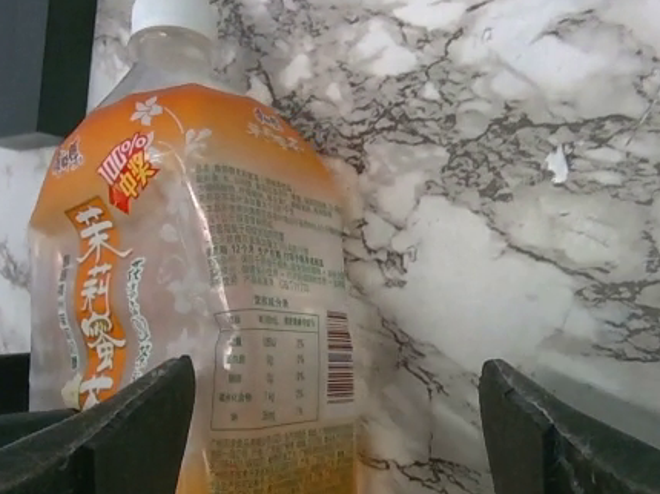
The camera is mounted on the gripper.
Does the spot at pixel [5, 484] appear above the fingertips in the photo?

No.

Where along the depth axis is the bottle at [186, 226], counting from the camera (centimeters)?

15.5 cm.

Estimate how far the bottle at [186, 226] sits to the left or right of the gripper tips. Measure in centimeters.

Left 4.0 cm.

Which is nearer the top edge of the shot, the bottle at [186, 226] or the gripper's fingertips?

The bottle at [186, 226].

